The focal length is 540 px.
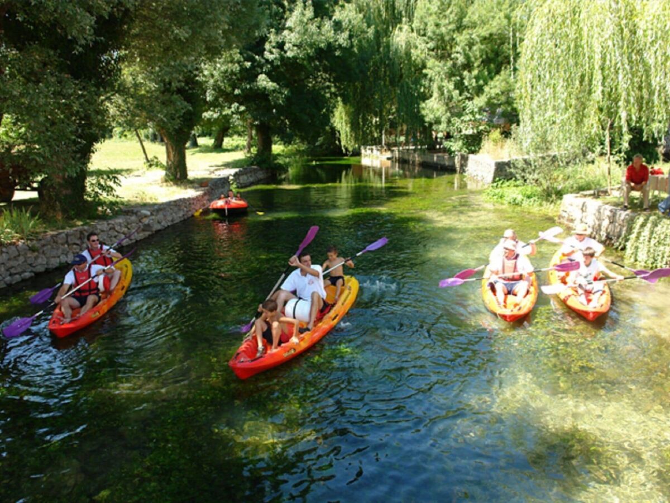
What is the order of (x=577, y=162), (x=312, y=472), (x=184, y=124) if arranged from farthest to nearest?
(x=184, y=124) → (x=577, y=162) → (x=312, y=472)

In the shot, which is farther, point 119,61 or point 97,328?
point 119,61

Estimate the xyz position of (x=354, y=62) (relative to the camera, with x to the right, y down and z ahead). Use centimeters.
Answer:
(109, -1065, 3078)

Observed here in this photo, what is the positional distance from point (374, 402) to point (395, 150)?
36843 millimetres

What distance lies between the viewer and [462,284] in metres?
11.2

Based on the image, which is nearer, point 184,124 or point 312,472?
point 312,472

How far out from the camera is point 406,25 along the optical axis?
33156 millimetres

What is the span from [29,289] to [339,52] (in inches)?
826

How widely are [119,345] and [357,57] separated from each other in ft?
86.8

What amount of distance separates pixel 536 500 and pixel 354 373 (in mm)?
3032

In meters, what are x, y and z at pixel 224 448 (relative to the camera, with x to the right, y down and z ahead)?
(-1.20, 2.14, 5.91)

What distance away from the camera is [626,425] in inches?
242

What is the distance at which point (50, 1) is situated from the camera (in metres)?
10.3

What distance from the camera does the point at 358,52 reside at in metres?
31.6

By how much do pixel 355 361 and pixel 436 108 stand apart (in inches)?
1002

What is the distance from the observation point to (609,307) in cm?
926

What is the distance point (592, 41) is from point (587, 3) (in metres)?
0.90

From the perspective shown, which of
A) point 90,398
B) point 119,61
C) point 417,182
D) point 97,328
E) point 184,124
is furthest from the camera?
point 417,182

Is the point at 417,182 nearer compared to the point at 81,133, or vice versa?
the point at 81,133

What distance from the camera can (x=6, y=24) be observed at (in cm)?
1231

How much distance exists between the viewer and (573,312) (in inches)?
374

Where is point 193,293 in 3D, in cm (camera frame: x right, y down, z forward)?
(-284, 84, 1091)

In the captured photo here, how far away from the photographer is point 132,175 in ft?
85.8
